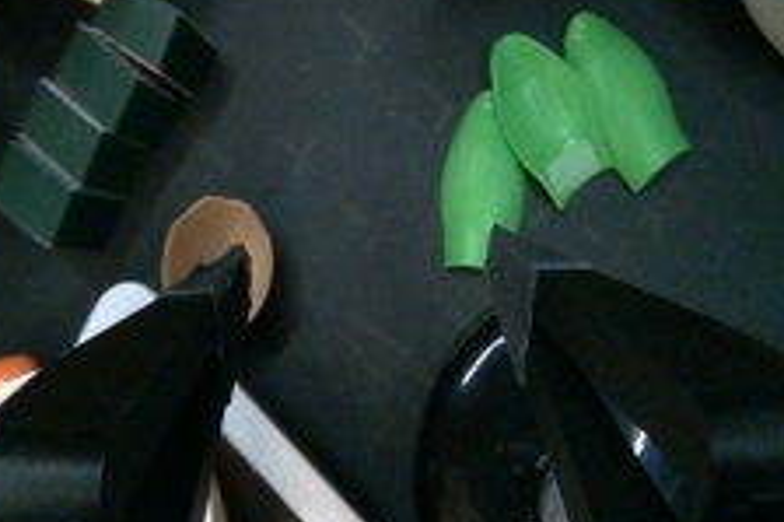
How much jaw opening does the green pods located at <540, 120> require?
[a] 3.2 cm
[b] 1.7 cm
a
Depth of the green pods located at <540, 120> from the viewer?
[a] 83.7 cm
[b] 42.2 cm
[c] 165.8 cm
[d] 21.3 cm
d
